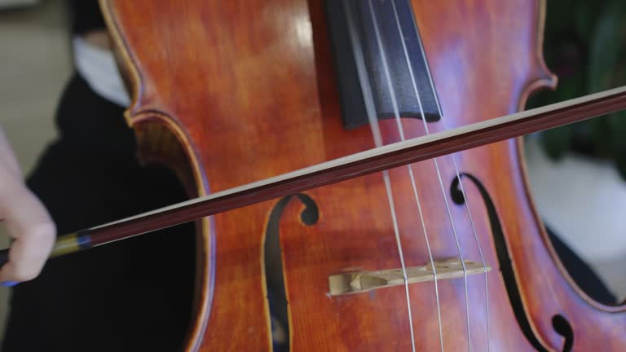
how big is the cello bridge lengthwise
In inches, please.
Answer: 3.5 in.
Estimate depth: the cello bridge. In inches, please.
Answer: 13.5 in.
